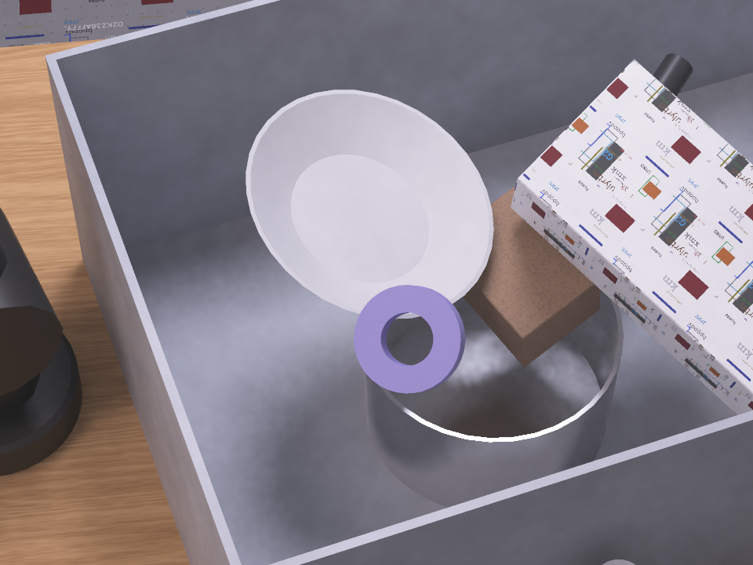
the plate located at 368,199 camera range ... 5 ft
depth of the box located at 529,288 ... 5 ft
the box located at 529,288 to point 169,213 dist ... 1 ft
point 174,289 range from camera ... 5 ft
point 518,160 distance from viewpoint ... 5 ft
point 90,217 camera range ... 5 ft
